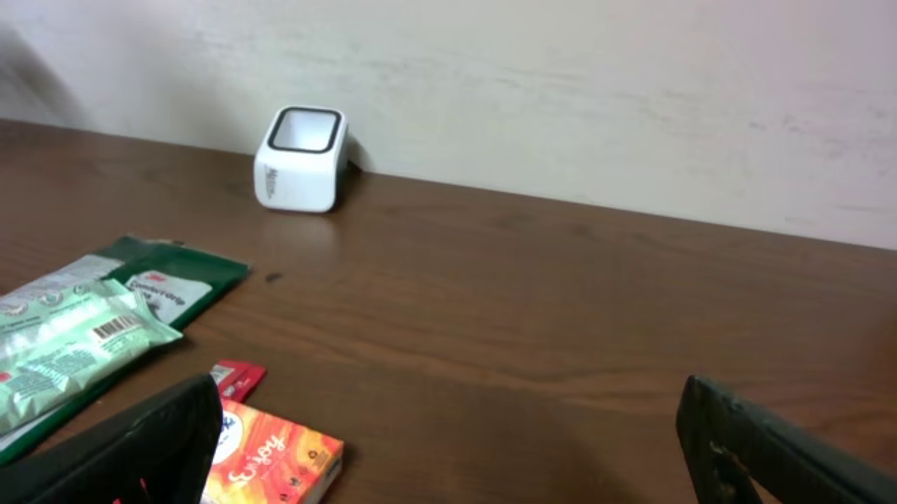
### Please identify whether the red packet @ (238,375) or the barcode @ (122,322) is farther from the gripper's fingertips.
The barcode.

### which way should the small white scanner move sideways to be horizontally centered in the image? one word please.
Right.

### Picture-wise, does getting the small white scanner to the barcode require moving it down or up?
Down.

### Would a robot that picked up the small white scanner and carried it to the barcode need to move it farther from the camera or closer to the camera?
Closer.

